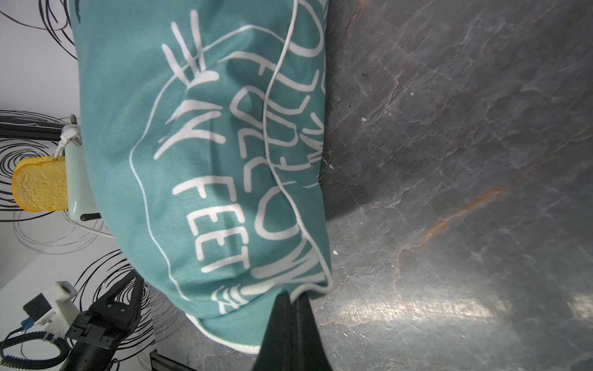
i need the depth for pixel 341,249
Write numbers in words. twenty centimetres
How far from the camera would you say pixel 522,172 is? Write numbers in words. twelve centimetres
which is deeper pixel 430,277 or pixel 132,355 pixel 132,355
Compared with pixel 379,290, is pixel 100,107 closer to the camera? yes
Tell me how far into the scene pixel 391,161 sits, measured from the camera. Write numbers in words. seventeen centimetres
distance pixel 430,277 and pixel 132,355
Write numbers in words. eighty-three centimetres
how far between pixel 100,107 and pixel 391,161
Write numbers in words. twenty-one centimetres
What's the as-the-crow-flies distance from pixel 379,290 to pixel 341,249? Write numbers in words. four centimetres
